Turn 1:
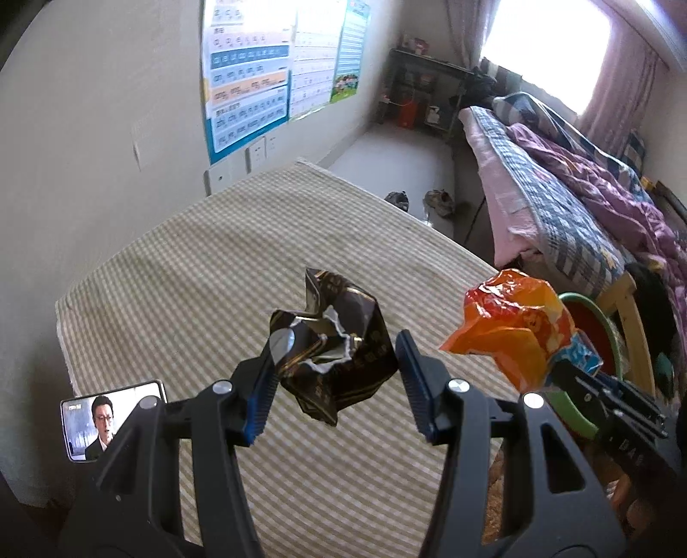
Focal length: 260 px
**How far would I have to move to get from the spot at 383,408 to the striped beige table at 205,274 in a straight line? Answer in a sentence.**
My estimate is 10.1 inches.

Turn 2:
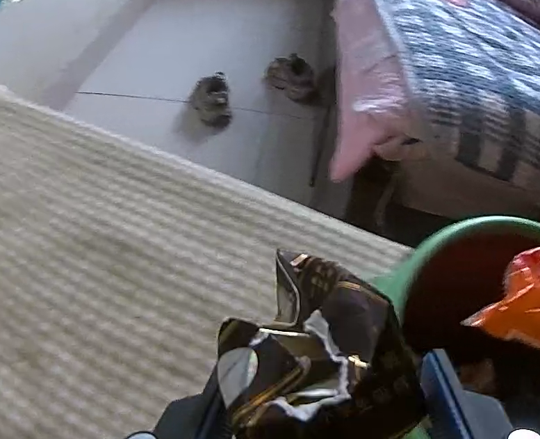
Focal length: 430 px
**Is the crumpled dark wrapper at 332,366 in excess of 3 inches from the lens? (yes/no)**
Yes

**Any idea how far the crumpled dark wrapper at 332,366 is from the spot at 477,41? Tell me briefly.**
~23.0 inches

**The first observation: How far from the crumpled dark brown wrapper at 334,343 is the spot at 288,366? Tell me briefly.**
Around 0.8 inches, point to point.

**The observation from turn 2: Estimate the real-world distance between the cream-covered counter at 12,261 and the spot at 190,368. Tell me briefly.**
Around 6.2 inches.

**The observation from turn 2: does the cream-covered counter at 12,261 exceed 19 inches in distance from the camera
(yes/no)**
No

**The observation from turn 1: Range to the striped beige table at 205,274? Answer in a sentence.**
Its depth is about 11.8 inches.

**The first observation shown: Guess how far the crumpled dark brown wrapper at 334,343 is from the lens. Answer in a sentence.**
I'd estimate 3.9 inches.

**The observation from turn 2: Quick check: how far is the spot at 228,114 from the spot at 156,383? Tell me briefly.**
Approximately 37.3 inches.

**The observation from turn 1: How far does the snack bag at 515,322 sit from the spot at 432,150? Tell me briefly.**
About 80.3 inches, straight-line.

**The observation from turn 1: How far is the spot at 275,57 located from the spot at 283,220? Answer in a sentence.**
It's about 23.7 inches.

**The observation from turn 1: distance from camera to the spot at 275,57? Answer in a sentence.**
It's 22.7 inches away.

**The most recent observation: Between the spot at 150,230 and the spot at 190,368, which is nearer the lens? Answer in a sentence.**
The nearer one is the spot at 190,368.

